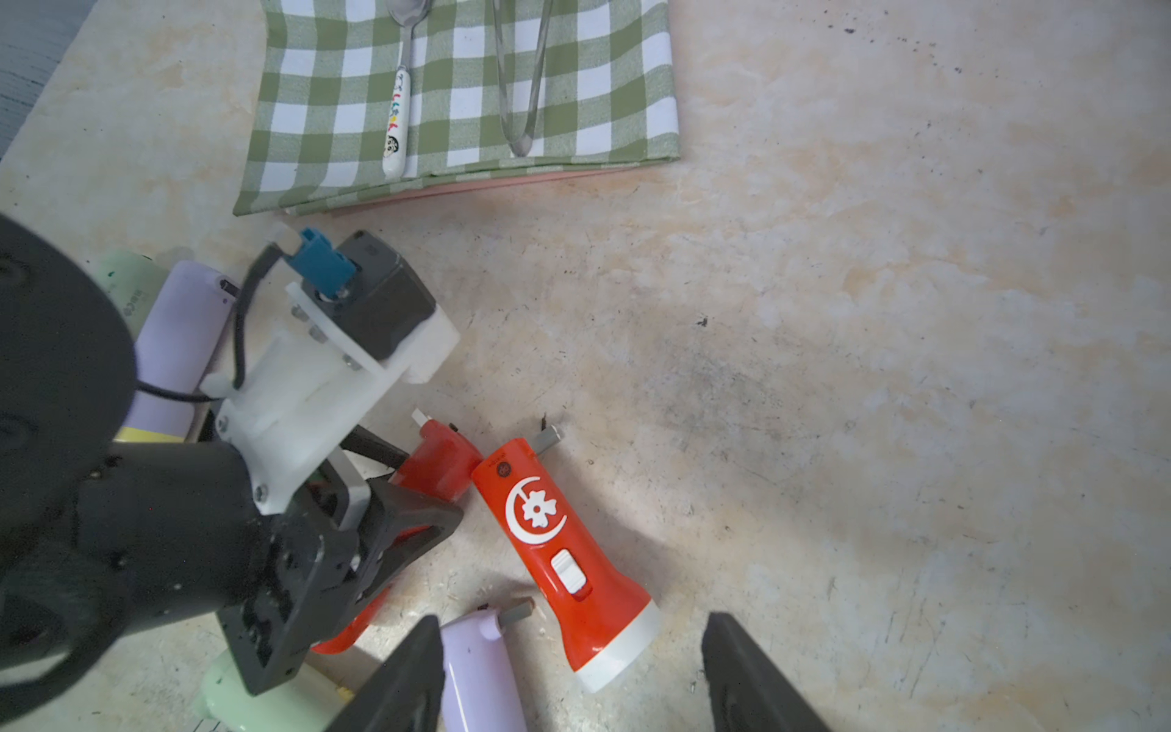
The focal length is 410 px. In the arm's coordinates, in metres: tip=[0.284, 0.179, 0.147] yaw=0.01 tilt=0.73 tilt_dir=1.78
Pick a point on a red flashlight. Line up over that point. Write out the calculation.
Red flashlight: at (607, 613)
Spot straight below the gripper: (621, 554)
Gap right in the picture ~ -0.003 m
Gap up in the picture ~ -0.019 m
Picture right, in the arm's axes = (cos(yaw), sin(yaw)) = (cos(0.01), sin(0.01)) = (1.000, 0.010)
Picture up, in the arm's axes = (-sin(yaw), cos(yaw)) = (-0.010, 1.000)
Move = gap right * picture right + gap up * picture up = -0.003 * (1.000, 0.010) + (-0.019) * (-0.010, 1.000) = (-0.003, -0.019) m
Goal = tip + move = (0.284, 0.179) + (-0.003, -0.019) = (0.281, 0.160) m
Distance to move = sqrt((-0.003)**2 + (-0.019)**2) = 0.019 m
Lined up before moving (within 0.02 m)? 0.019 < 0.02, so yes
